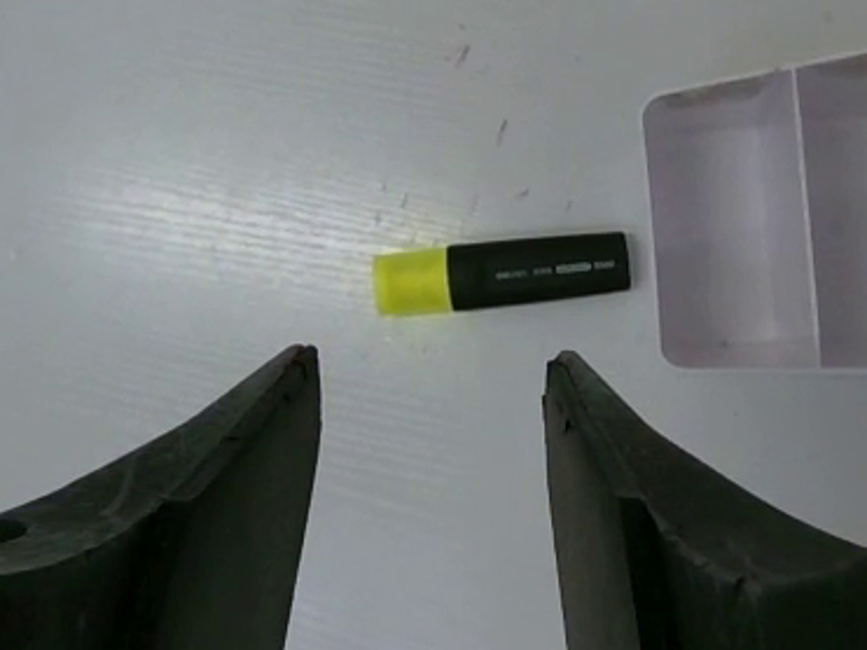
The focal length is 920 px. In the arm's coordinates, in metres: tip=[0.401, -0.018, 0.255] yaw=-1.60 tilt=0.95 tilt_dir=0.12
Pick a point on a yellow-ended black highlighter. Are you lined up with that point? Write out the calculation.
Yellow-ended black highlighter: at (524, 270)
Spot straight below the gripper: (570, 333)
Gap right in the picture ≈ -0.017 m
Gap up in the picture ≈ 0.026 m
Picture right, in the arm's axes = (cos(yaw), sin(yaw)) = (cos(-1.60), sin(-1.60)) = (-0.029, -1.000)
Picture up, in the arm's axes = (-sin(yaw), cos(yaw)) = (1.000, -0.029)
Move = gap right × picture right + gap up × picture up = -0.017 × (-0.029, -1.000) + 0.026 × (1.000, -0.029) = (0.026, 0.016) m
New position = tip + move = (0.401, -0.018) + (0.026, 0.016) = (0.427, -0.002) m
Length of the move = √(0.026² + 0.016²) = 0.031 m
Lined up (within 0.02 m)? 0.031 ≥ 0.02, so no
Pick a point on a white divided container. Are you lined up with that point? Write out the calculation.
White divided container: at (835, 227)
Spot straight below the gripper: (570, 333)
Gap right in the picture ≈ 0.104 m
Gap up in the picture ≈ 0.042 m
Picture right, in the arm's axes = (cos(yaw), sin(yaw)) = (cos(-1.60), sin(-1.60)) = (-0.029, -1.000)
Picture up, in the arm's axes = (-sin(yaw), cos(yaw)) = (1.000, -0.029)
Move = gap right × picture right + gap up × picture up = 0.104 × (-0.029, -1.000) + 0.042 × (1.000, -0.029) = (0.039, -0.105) m
New position = tip + move = (0.401, -0.018) + (0.039, -0.105) = (0.440, -0.123) m
Length of the move = √(0.039² + (-0.105)²) = 0.112 m
Lined up (within 0.02 m)? 0.112 ≥ 0.02, so no
